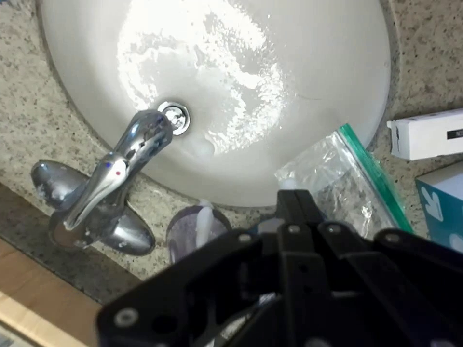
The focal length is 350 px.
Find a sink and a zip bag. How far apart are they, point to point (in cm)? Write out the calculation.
Sink: pixel (331, 97), depth ~ 40.7 cm
Zip bag: pixel (346, 183), depth ~ 42.5 cm
Gap across the image ~ 10.2 cm
Depth gap = 42.5 - 40.7 = 1.8 cm
Total distance = sqrt(gap across the image**2 + depth gap**2) = sqrt(10.2**2 + 1.8**2) = 10.4 cm
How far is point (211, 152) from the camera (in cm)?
41.6
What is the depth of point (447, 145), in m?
0.375
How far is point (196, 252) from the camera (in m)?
0.113
